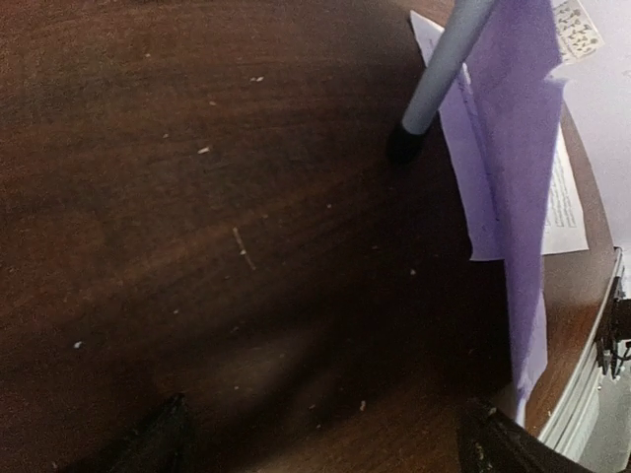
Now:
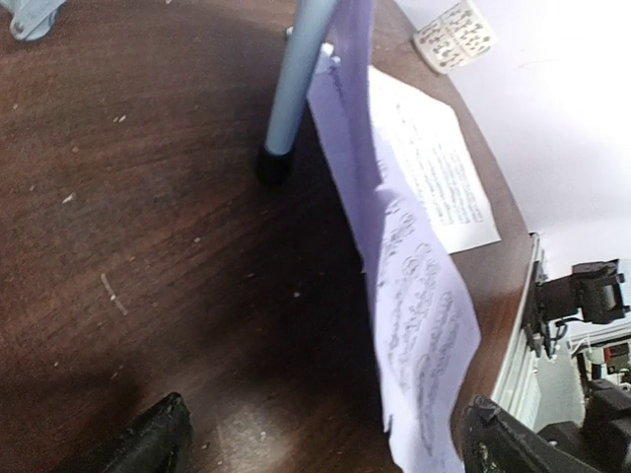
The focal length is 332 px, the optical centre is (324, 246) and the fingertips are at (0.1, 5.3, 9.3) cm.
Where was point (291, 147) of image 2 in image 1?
[426, 129]
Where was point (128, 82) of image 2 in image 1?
[264, 45]
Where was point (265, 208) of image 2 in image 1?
[392, 184]
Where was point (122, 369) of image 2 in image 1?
[244, 324]
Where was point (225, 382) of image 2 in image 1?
[339, 348]
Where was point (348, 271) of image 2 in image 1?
[459, 257]
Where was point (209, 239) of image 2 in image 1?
[340, 207]
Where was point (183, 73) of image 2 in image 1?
[317, 43]
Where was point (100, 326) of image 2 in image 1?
[226, 279]
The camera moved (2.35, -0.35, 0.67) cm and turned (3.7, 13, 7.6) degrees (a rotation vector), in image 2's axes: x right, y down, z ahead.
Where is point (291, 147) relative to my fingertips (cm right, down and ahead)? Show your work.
Same point in image 1: (426, 129)
Lens distortion: too large to triangulate
Depth by eye ~ 15.7 cm
Right of the camera ~ -1.6 cm
Down from the camera ~ -4.9 cm
Offset = (right, down, depth) - fingertips = (-1.6, -4.9, 15.7) - (0.1, 5.3, 9.3) = (-1.7, -10.2, 6.4) cm
Would the fingertips close on that exact spot? no
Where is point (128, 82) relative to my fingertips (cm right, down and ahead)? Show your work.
Same point in image 1: (264, 45)
Lens distortion: too large to triangulate
Depth by eye ~ 13.7 cm
Right of the camera ~ -10.1 cm
Down from the camera ~ -8.5 cm
Offset = (right, down, depth) - fingertips = (-10.1, -8.5, 13.7) - (0.1, 5.3, 9.3) = (-10.2, -13.8, 4.4) cm
Would the fingertips close on that exact spot? no
